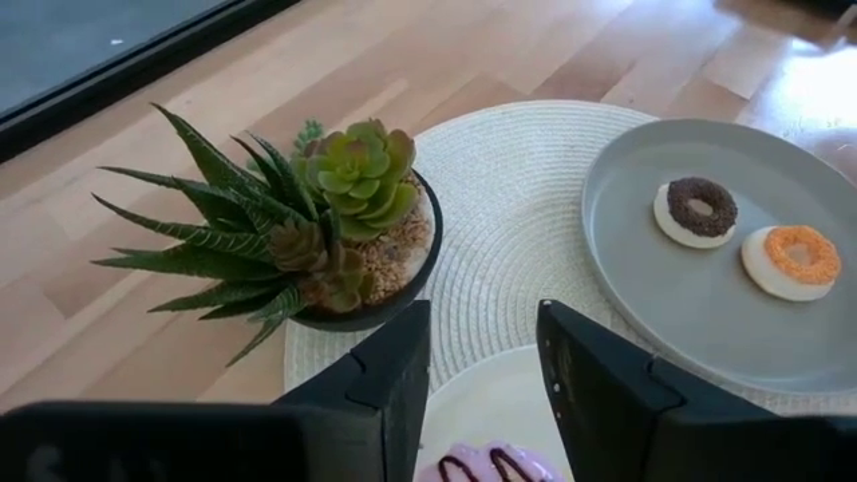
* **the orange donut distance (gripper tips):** 10.1 inches.
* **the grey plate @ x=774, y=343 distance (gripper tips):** 9.4 inches.
